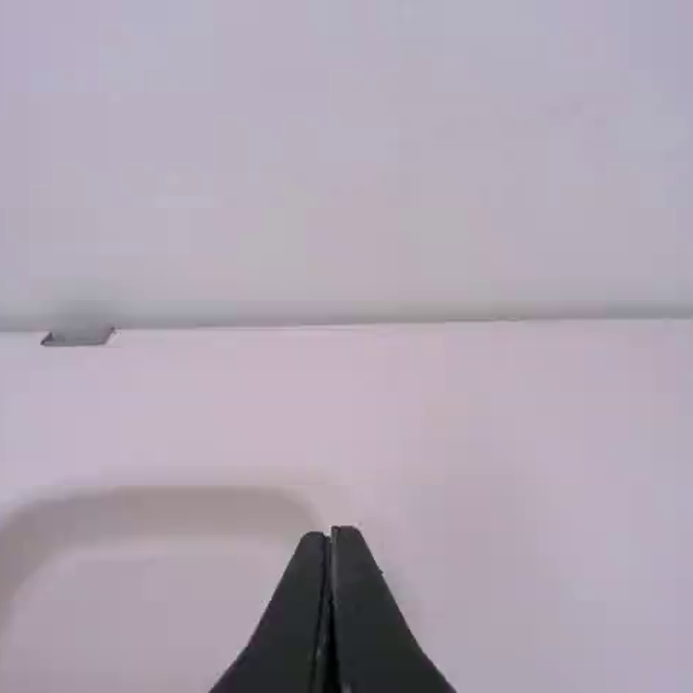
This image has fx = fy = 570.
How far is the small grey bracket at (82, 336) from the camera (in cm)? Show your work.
Actual size ≈ 6.9 cm
Opposite edges: (46, 336), (111, 336)
Size in pixels = 111 − 46 = 65 px
Distance from the camera = focal length × actual size / size in pixels = 570 × 6.9 / 65 = 60.5 cm
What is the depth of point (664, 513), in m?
0.356
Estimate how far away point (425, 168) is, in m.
0.527
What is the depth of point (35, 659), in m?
0.277
